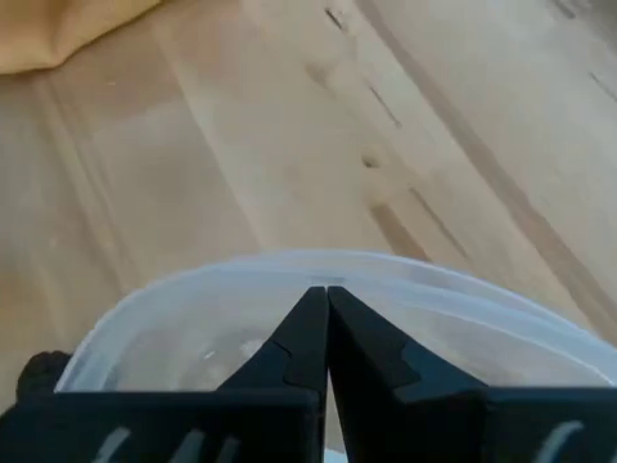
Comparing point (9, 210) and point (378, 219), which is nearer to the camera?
point (378, 219)

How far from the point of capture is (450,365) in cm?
6.6

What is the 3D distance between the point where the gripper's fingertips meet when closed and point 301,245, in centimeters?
5.6

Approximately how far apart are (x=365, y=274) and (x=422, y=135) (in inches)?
2.41

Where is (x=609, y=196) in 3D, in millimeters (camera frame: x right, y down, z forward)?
(108, -13, 154)

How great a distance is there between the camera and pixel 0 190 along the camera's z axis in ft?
0.615

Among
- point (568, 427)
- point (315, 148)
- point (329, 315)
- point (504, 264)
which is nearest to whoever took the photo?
point (568, 427)

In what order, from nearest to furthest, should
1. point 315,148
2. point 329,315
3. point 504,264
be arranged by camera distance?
point 329,315, point 504,264, point 315,148

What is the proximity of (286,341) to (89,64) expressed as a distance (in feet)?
0.638

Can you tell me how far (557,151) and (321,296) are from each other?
11.8 centimetres

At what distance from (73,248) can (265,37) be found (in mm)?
128

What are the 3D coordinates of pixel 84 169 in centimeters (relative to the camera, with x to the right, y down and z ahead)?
(-10.2, -2.8, 18.5)

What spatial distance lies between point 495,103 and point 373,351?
0.137m

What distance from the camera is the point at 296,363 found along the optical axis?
6.6 centimetres

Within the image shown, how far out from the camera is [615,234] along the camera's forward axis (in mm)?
150

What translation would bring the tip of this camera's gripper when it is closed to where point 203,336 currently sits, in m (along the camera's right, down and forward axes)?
(-0.043, 0.018, 0.037)

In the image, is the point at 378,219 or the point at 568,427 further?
the point at 378,219

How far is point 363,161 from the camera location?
0.169 m

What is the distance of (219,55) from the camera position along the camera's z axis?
193 mm

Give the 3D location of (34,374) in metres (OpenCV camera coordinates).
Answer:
(-0.104, 0.054, 0.151)

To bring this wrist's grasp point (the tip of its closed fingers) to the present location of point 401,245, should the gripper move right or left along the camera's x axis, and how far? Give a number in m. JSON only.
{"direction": "right", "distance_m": 0.029}

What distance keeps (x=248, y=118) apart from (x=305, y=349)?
0.133m

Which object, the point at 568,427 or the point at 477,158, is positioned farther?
the point at 477,158

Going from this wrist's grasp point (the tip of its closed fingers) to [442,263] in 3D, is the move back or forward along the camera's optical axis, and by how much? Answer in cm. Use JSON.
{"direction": "forward", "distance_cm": 4.5}

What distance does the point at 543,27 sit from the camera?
175 millimetres

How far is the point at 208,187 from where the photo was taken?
175mm

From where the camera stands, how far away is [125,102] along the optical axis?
192 millimetres
